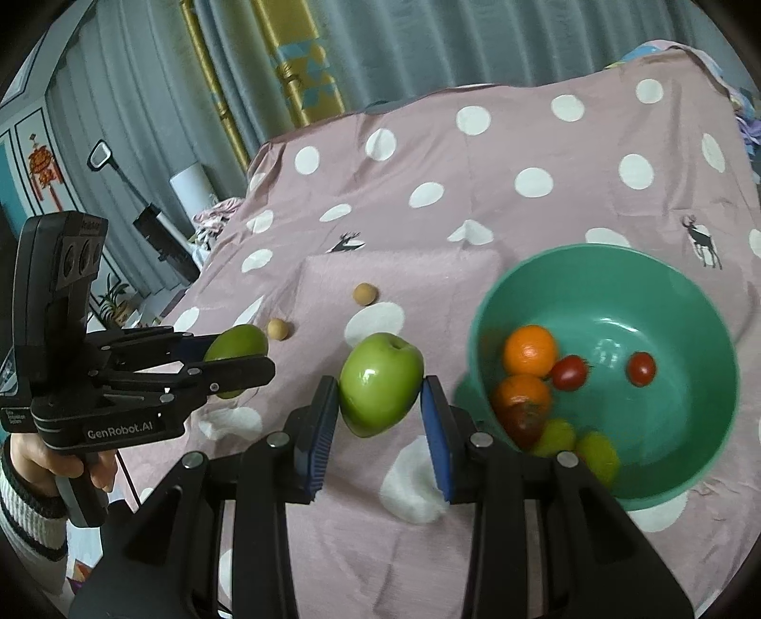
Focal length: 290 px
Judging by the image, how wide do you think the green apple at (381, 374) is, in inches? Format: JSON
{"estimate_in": 1.3}
